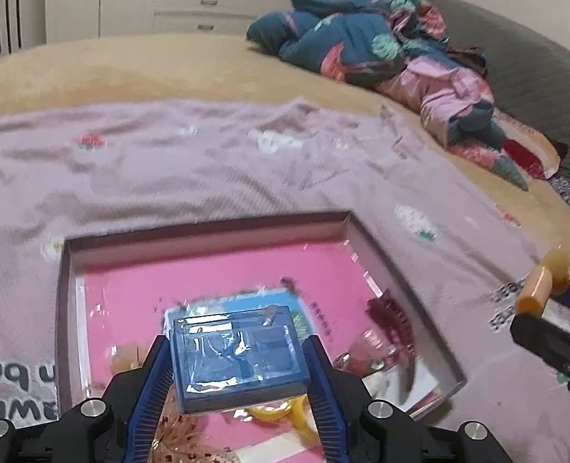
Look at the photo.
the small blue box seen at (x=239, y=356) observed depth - 3.8 inches.
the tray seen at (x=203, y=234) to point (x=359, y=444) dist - 10.5 inches.
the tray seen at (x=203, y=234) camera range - 12.2 inches.
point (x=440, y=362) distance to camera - 10.5 inches.
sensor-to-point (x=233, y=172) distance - 16.5 inches.
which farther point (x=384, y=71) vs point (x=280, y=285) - Point (x=384, y=71).
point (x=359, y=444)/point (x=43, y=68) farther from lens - Point (x=43, y=68).
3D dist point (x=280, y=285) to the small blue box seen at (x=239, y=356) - 8.6 inches.
